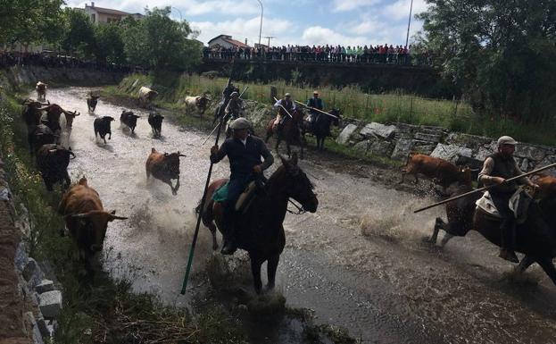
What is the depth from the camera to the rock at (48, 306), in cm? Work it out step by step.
Opposite edges: (50, 290), (50, 318)
Actual size across the view ≈ 28.7 cm
Apparent size = 318 - 290 = 28 px
Focal length ≈ 450 px
Depth = focal length * actual size / apparent size = 450 * 28.7 / 28 = 461.2 cm
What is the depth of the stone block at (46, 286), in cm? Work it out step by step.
Opposite edges: (34, 288), (53, 283)
Actual size across the view ≈ 21.5 cm
Apparent size = sqrt((53 - 34)^2 + (288 - 283)^2) = 20 px
Depth = focal length * actual size / apparent size = 450 * 21.5 / 20 = 483.8 cm
